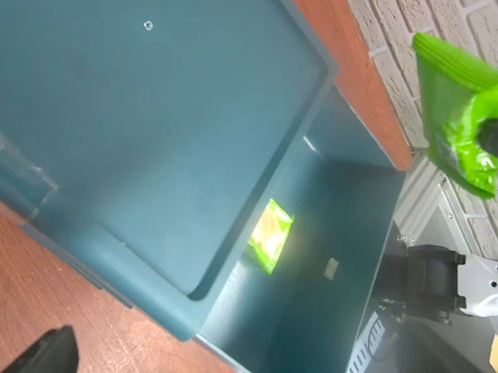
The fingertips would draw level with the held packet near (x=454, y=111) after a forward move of 8.2 centimetres.
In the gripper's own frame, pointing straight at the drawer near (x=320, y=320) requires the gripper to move down.
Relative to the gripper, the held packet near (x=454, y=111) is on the right.
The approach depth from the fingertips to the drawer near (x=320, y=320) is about 10.1 centimetres.
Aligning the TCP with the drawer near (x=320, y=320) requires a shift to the right.
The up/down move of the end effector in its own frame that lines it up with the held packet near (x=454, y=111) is 2.8 centimetres up.
